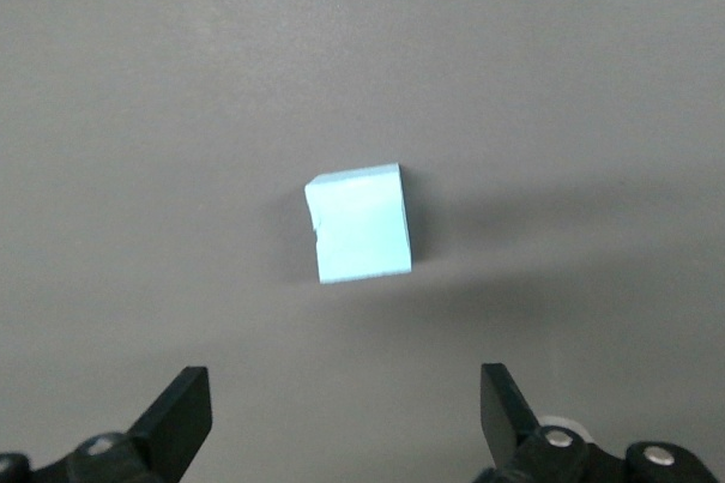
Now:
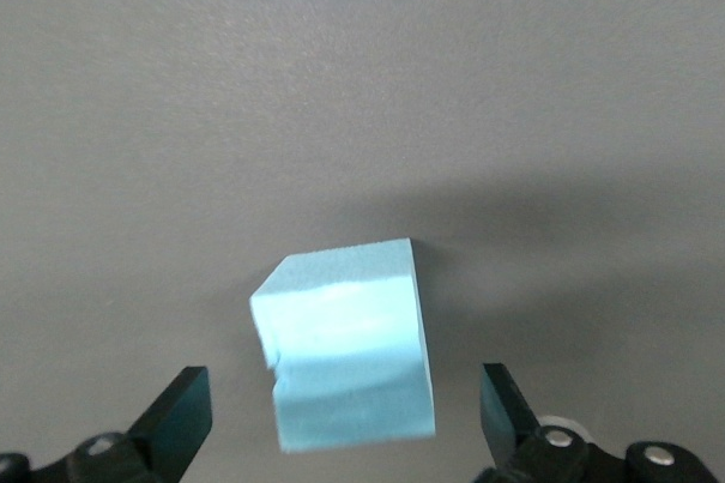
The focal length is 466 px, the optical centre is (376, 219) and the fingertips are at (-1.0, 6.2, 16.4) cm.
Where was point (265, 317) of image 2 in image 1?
[313, 196]
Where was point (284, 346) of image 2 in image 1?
[324, 217]
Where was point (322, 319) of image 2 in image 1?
[345, 199]
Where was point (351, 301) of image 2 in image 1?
[363, 188]
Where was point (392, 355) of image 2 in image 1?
[386, 221]
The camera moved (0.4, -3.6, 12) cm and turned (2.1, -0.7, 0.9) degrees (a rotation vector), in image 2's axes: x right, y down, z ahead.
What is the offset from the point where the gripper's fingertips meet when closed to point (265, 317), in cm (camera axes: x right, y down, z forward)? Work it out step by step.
Match in image 1: (313, 196)
Lens distortion: small
With the camera's turn undone = (313, 196) rotated by (-2.1, 0.7, -0.9) degrees = (319, 214)
Disparity in y = 214 - 317 = -103 px
Pixels from centre = 214 - 219 = -5 px
Depth = (focal length · move down - pixels from centre · move ahead) / disparity = (466 · (-3.6) - (-5) · 12) / (-103) = (-1677.6 - (-60)) / (-103) = -1617.6 / (-103) = 15.7 cm
Right of the camera = (x - centre x) · depth / focal length = (265 - 376) · 15.7 / 466 = -3.7 cm
Down from the camera = (y - centre y) · depth / focal length = (317 - 219) · 15.7 / 466 = 3.3 cm
Offset = (right, down, depth) - fingertips = (-3.7, 3.3, 15.7) - (-1.0, 6.2, 16.4) = (-2.7, -2.9, -0.7) cm
Is that point where the fingertips would close? no
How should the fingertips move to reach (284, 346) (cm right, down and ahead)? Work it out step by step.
Match in image 1: (324, 217)
Lens distortion: small
With the camera's turn undone = (324, 217) rotated by (-2.1, 0.7, -0.9) degrees = (330, 235)
Disparity in y = 235 - 346 = -111 px
Pixels from centre = 235 - 219 = 16 px
Depth = (focal length · move down - pixels from centre · move ahead) / disparity = (466 · (-3.6) - 16 · 12) / (-111) = (-1677.6 - 192) / (-111) = -1869.6 / (-111) = 16.8 cm
Right of the camera = (x - centre x) · depth / focal length = (284 - 376) · 16.8 / 466 = -3.3 cm
Down from the camera = (y - centre y) · depth / focal length = (346 - 219) · 16.8 / 466 = 4.6 cm
Offset = (right, down, depth) - fingertips = (-3.3, 4.6, 16.8) - (-1.0, 6.2, 16.4) = (-2.3, -1.6, 0.4) cm
Is that point where the fingertips would close? maybe
